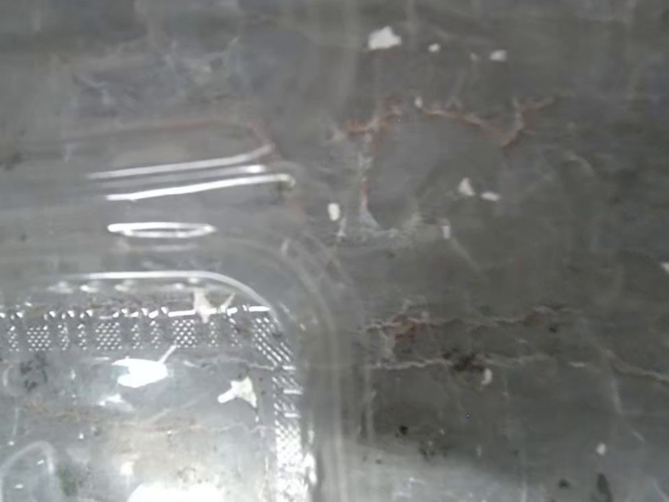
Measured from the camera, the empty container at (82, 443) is 128 mm away.
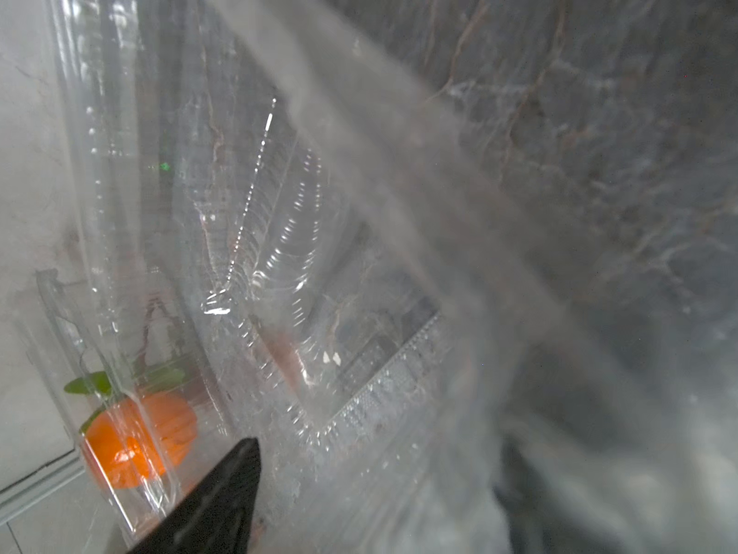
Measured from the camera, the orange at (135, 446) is 195 mm away.
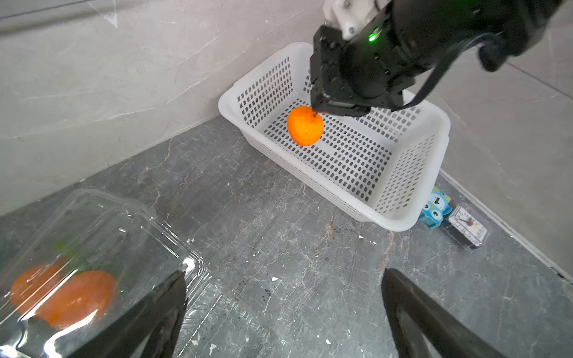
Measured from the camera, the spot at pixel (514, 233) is 408 mm away.
